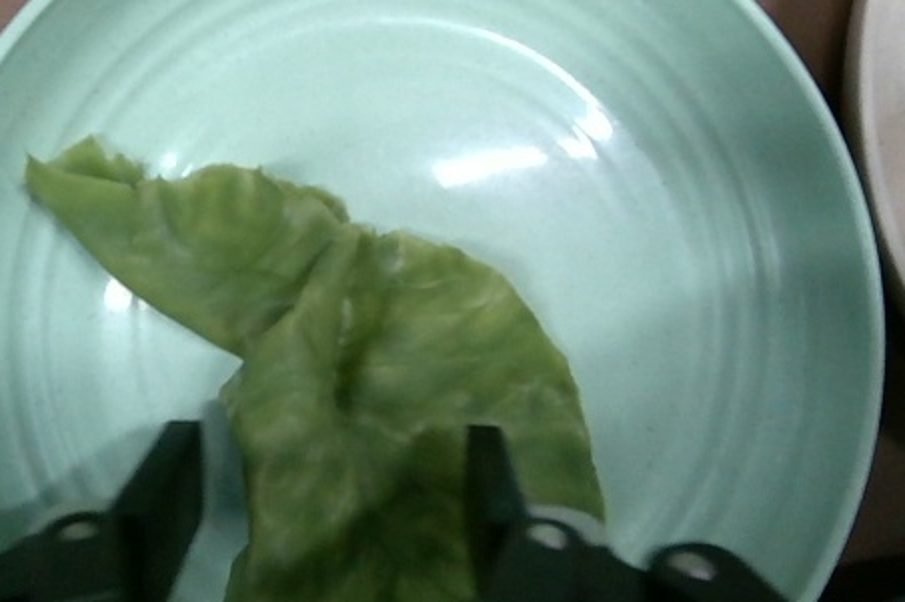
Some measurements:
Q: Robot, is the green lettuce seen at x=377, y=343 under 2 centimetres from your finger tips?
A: No
